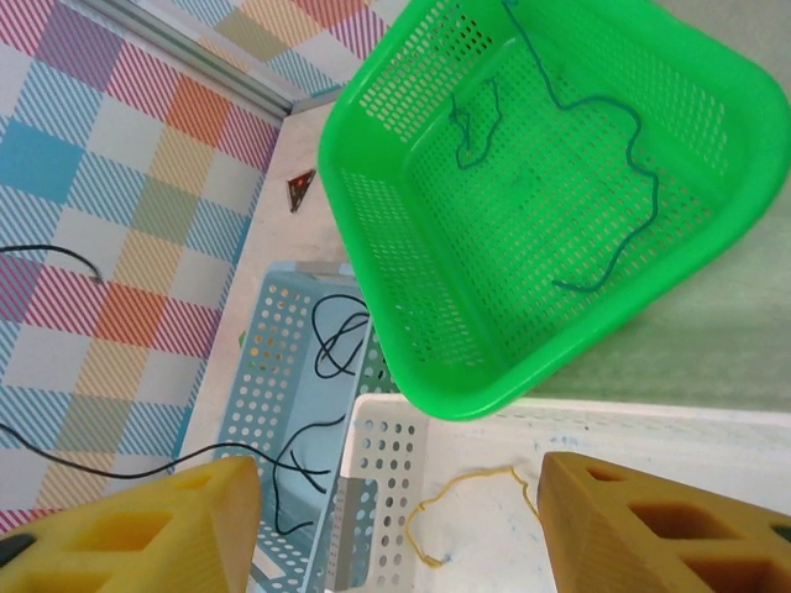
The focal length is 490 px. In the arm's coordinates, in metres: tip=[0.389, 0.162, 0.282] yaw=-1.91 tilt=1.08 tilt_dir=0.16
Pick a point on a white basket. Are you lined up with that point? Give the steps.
White basket: at (732, 454)
Where the gripper would land if lowered straight down: (715, 502)
Error right in the picture ≈ 0.015 m
Error up in the picture ≈ 0.024 m
Picture right, in the arm's axes = (cos(yaw), sin(yaw)) = (cos(-1.91), sin(-1.91)) = (-0.333, -0.943)
Picture up, in the arm's axes = (-sin(yaw), cos(yaw)) = (0.943, -0.333)
Move = error right * picture right + error up * picture up = 0.015 * (-0.333, -0.943) + 0.024 * (0.943, -0.333) = (0.018, -0.022) m
New position = tip + move = (0.389, 0.162) + (0.018, -0.022) = (0.407, 0.140) m
Length of the move = sqrt(0.018^2 + (-0.022)^2) = 0.028 m
Lined up (within 0.02 m)? 0.028 >= 0.02, so no
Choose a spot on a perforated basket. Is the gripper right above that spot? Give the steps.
Perforated basket: at (471, 222)
Where the gripper would land if lowered straight down: (715, 502)
Error right in the picture ≈ -0.139 m
Error up in the picture ≈ 0.246 m
Picture right, in the arm's axes = (cos(yaw), sin(yaw)) = (cos(-1.91), sin(-1.91)) = (-0.333, -0.943)
Picture up, in the arm's axes = (-sin(yaw), cos(yaw)) = (0.943, -0.333)
Move = error right * picture right + error up * picture up = -0.139 * (-0.333, -0.943) + 0.246 * (0.943, -0.333) = (0.278, 0.049) m
New position = tip + move = (0.389, 0.162) + (0.278, 0.049) = (0.667, 0.211) m
Length of the move = sqrt(0.278^2 + 0.049^2) = 0.282 m
Lined up (within 0.02 m)? 0.282 >= 0.02, so no
